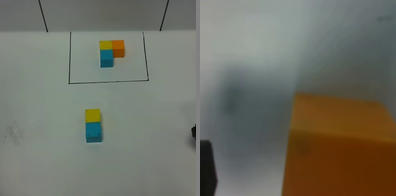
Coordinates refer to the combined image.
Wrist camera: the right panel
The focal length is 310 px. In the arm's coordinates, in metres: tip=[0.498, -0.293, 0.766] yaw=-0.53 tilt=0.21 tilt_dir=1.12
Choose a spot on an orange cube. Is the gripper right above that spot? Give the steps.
Orange cube: pixel (343, 150)
Going straight down, the gripper lands at: (320, 154)
Error right in the image: about 0.007 m
Error up in the image: about 0.012 m
Image right, in the arm's axes = (cos(yaw), sin(yaw)) = (cos(-0.53), sin(-0.53)) = (0.863, -0.506)
Image up, in the arm's axes = (-sin(yaw), cos(yaw)) = (0.506, 0.863)
Move = error right * image right + error up * image up = 0.007 * (0.863, -0.506) + 0.012 * (0.506, 0.863) = (0.012, 0.007) m
Goal = tip + move = (0.498, -0.293) + (0.012, 0.007) = (0.510, -0.286) m
Length of the move = sqrt(0.012^2 + 0.007^2) = 0.014 m
Lined up (within 0.02 m)? 0.014 < 0.02, so yes
